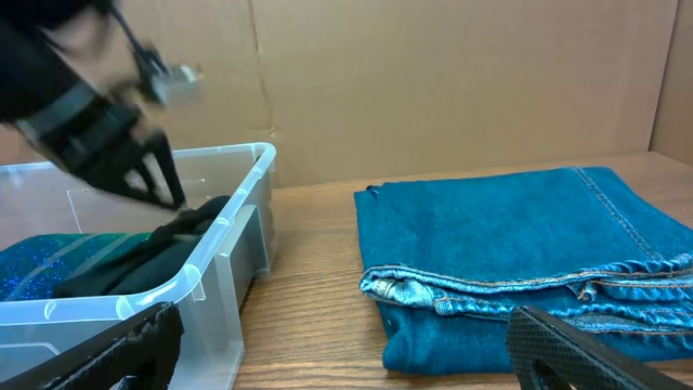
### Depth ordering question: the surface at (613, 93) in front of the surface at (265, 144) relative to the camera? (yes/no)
No

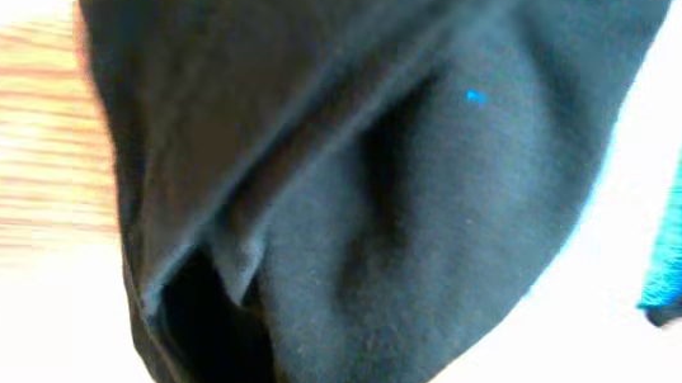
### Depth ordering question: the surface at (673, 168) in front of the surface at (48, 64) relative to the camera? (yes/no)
No

